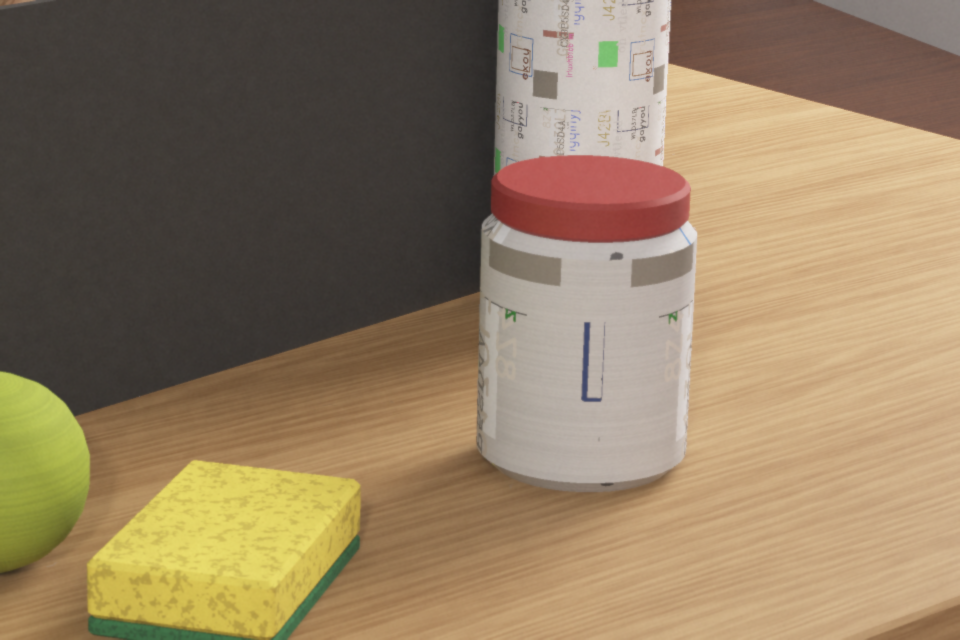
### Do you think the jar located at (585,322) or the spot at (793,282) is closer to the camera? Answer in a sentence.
The jar located at (585,322) is closer.

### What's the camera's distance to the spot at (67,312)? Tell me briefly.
About 1101 mm from the camera.

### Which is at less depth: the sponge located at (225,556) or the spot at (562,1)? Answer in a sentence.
The sponge located at (225,556) is nearer.

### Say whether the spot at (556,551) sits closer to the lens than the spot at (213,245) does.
yes

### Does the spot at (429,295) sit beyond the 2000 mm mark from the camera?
no

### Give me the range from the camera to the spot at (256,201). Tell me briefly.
Approximately 1167 mm.

